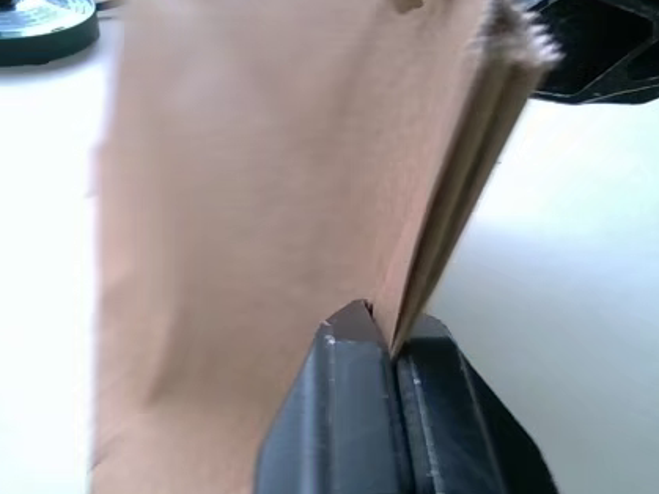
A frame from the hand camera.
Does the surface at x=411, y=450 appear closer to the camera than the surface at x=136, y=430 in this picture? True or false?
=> true
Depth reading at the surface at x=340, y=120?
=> 10.7 centimetres
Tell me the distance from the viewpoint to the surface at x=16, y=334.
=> 18.5 centimetres
